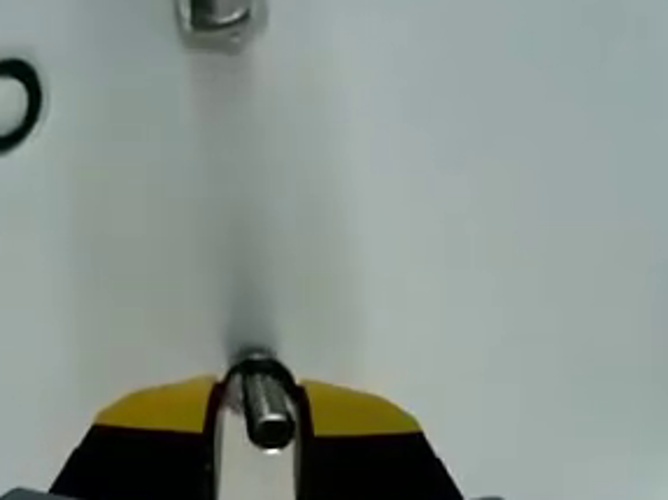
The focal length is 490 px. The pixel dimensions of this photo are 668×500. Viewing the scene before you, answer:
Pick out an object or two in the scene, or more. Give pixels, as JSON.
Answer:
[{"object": "small bolt", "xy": [268, 405]}]

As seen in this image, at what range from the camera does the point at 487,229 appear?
0.17 m

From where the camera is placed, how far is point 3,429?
132 mm

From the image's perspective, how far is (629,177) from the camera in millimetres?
185

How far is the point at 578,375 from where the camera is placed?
0.573 feet

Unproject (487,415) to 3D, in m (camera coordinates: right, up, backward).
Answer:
(0.057, -0.060, -0.166)

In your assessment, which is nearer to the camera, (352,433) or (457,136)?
(352,433)

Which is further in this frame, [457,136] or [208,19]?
[457,136]

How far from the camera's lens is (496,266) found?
0.17 meters

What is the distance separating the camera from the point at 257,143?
15.3 centimetres

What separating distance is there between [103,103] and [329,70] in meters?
0.08

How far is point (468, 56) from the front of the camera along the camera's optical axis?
0.17 meters

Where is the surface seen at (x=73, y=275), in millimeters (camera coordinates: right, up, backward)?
(-81, -10, -140)

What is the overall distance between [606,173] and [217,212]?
15.4 centimetres

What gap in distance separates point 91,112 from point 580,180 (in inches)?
7.17

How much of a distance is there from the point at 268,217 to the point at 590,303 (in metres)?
0.13

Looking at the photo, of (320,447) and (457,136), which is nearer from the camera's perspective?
(320,447)

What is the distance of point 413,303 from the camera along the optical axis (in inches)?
6.36
